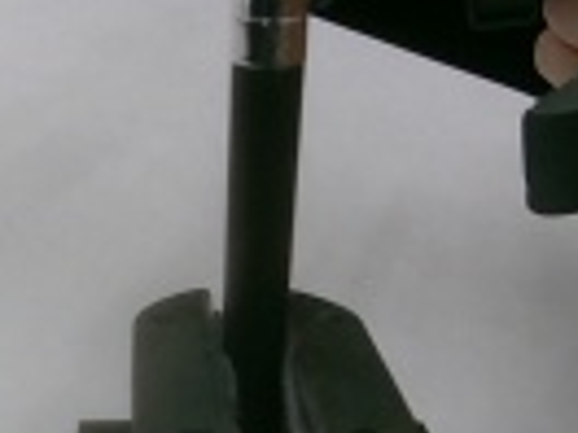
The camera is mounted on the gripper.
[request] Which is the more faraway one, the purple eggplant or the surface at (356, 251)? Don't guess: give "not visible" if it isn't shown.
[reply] not visible
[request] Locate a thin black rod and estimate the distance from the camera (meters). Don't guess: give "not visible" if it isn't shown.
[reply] (269, 159), 0.085 m
